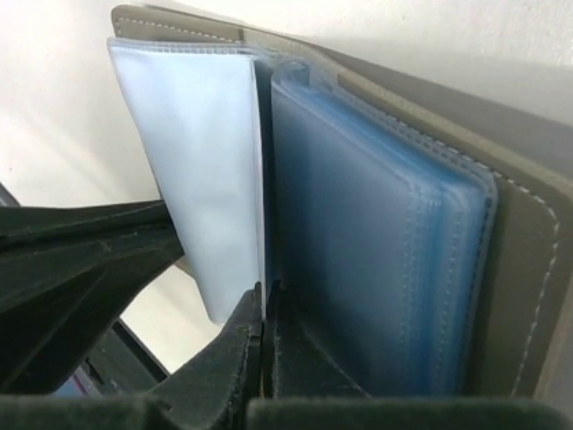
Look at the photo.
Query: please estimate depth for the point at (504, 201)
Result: 3.5 inches
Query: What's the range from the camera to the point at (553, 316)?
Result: 3.7 inches
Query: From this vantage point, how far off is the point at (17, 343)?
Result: 6.2 inches
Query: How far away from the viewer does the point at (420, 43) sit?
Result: 4.0 inches
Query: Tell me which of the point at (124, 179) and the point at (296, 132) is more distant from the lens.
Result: the point at (124, 179)
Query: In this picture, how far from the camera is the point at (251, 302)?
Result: 5.1 inches
